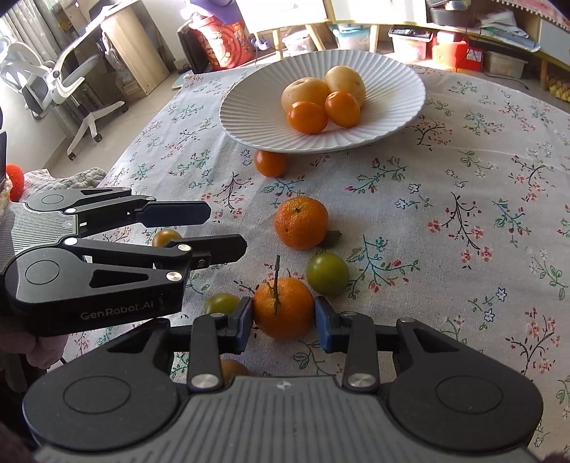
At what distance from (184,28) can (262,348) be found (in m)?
1.51

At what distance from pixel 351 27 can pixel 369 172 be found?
3.614ft

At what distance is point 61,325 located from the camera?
7.1cm

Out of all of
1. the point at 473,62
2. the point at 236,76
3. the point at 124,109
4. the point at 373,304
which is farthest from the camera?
the point at 124,109

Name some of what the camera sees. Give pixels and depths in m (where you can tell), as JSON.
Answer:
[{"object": "stemmed orange", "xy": [283, 308], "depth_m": 0.131}, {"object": "large mandarin", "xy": [301, 223], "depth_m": 0.173}, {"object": "brownish fruit", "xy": [233, 369], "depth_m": 0.145}, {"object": "green fruit", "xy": [328, 273], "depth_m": 0.157}, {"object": "small yellowish fruit", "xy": [166, 238]}, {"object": "worktop", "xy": [463, 221], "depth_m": 0.163}]

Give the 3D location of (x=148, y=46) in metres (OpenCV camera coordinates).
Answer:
(-0.934, -1.360, 1.288)

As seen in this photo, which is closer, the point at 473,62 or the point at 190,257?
the point at 190,257

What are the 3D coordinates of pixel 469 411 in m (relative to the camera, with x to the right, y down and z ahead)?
(0.040, 0.036, 0.037)

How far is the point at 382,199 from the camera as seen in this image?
189 mm

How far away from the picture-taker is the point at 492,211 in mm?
159

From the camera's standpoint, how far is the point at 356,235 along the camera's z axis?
0.18 metres

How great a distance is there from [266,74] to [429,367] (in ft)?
1.11

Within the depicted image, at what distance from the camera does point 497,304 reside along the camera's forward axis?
12.8cm

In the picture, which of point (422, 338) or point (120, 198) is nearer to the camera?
point (422, 338)

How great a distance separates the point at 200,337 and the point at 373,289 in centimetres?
11.6

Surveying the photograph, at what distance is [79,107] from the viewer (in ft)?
4.29

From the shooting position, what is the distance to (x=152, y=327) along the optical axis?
0.284 feet

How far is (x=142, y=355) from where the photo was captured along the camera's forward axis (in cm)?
6.0
